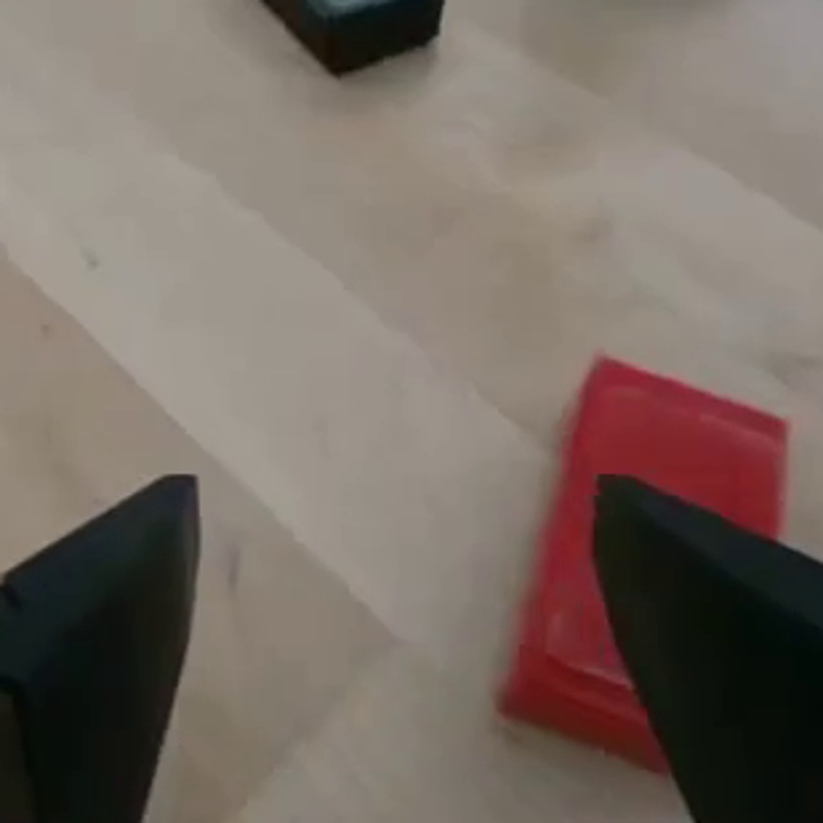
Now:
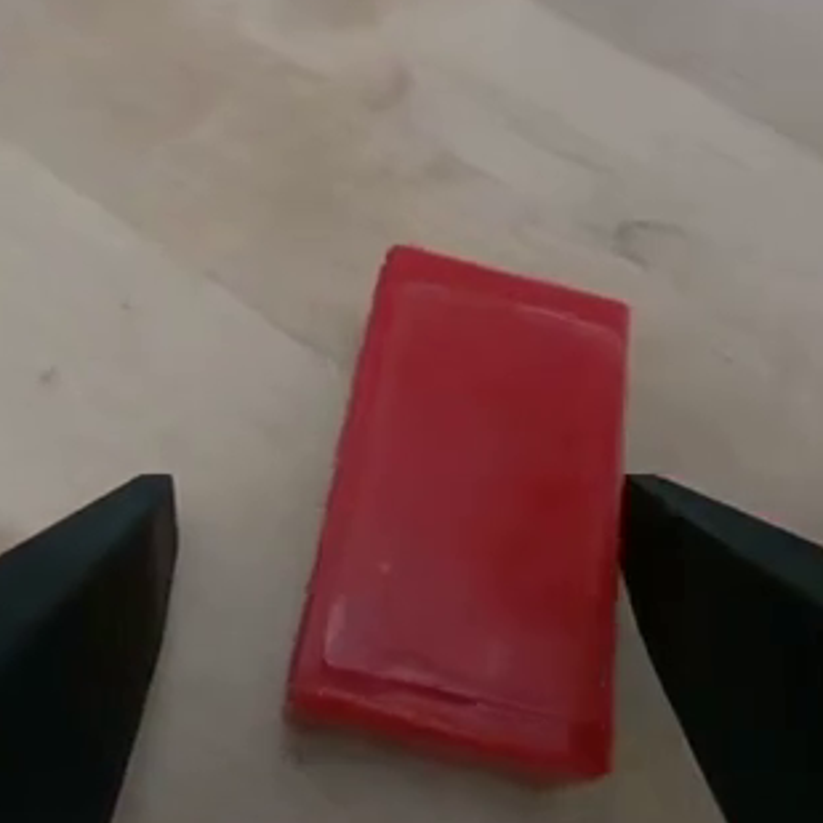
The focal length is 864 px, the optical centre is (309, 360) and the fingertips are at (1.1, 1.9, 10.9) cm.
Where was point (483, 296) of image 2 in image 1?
[670, 403]
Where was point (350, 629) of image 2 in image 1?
[565, 636]
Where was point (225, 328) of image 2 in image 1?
[461, 410]
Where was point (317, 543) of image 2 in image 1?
[531, 575]
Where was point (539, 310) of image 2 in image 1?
[715, 418]
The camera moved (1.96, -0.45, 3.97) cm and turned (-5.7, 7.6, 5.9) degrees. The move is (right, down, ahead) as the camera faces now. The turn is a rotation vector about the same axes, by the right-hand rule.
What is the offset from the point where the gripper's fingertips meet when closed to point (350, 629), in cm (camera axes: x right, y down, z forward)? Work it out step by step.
In image 1: (565, 636)
Lens distortion: small
Without the rotation = (565, 636) rotated by (5.7, -7.6, -5.9) degrees = (461, 517)
Disparity in y = 517 - 629 = -112 px
Pixels from centre = 517 - 360 = 157 px
Depth = (focal length · move down - pixels from centre · move ahead) / disparity = (864 · (-0.45) - 157 · 3.97) / (-112) = (-388.8 - 623.29) / (-112) = -1012.09 / (-112) = 9.0 cm
Right of the camera = (x - centre x) · depth / focal length = (350 - 309) · 9.0 / 864 = 0.4 cm
Down from the camera = (y - centre y) · depth / focal length = (629 - 360) · 9.0 / 864 = 2.8 cm
Offset = (right, down, depth) - fingertips = (0.4, 2.8, 9.0) - (1.1, 1.9, 10.9) = (-0.7, 0.9, -1.9) cm
If I closed now, would that point be between the fingertips? yes
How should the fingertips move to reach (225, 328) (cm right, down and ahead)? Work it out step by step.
In image 1: (461, 410)
Lens distortion: small
Without the rotation = (461, 410) rotated by (5.7, -7.6, -5.9) degrees = (345, 314)
Disparity in x = 345 - 225 = 120 px
Pixels from centre = 345 - 309 = 36 px
Depth = (focal length · move right - pixels from centre · move ahead) / disparity = (864 · 1.96 - 36 · 3.97) / 120 = (1693.44 - 142.92) / 120 = 1550.52 / 120 = 12.9 cm
Right of the camera = (x - centre x) · depth / focal length = (225 - 309) · 12.9 / 864 = -1.3 cm
Down from the camera = (y - centre y) · depth / focal length = (328 - 360) · 12.9 / 864 = -0.5 cm
Offset = (right, down, depth) - fingertips = (-1.3, -0.5, 12.9) - (1.1, 1.9, 10.9) = (-2.4, -2.4, 2.0) cm
If I closed now, would that point be between the fingertips? no
